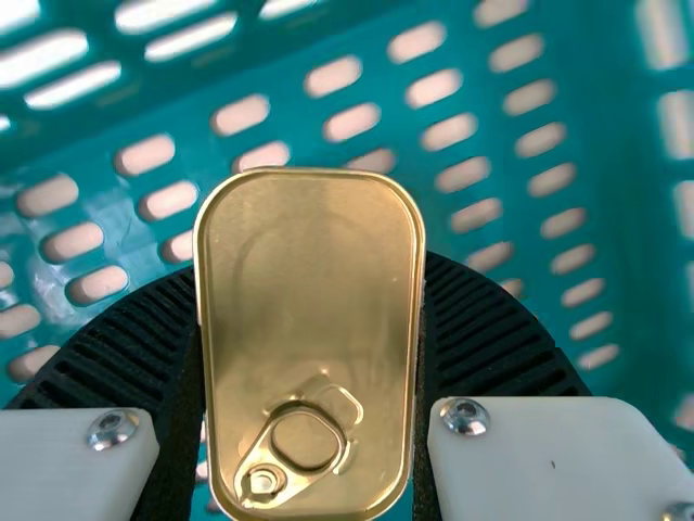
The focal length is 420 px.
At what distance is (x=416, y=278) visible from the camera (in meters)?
0.10

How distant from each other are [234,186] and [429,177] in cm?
9.9

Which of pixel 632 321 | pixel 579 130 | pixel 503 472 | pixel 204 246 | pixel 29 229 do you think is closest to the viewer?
pixel 503 472

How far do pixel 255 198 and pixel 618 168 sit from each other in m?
0.15

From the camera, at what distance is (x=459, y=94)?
0.17m

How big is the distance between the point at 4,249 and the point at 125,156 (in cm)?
5.8

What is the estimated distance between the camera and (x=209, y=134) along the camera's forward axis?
15.6cm

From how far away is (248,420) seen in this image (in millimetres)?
104

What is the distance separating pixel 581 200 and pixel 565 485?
0.514 feet

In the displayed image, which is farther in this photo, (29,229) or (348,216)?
(29,229)

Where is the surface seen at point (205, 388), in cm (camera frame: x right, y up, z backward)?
(-3.4, -3.2, -10.2)

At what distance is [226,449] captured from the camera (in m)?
0.10

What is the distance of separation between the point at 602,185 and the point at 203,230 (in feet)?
0.54

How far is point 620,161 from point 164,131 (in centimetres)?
17.9

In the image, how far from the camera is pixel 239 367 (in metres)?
0.10

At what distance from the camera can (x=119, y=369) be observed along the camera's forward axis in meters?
0.08

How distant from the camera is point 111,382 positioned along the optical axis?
0.263 feet

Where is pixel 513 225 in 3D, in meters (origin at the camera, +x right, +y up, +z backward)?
(0.072, 0.012, -0.184)

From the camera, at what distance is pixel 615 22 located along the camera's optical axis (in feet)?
0.50

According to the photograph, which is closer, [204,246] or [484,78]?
[204,246]

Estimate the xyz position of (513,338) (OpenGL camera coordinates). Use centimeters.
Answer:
(3.6, -1.8, -9.1)

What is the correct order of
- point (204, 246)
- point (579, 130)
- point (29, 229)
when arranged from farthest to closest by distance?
point (579, 130)
point (29, 229)
point (204, 246)
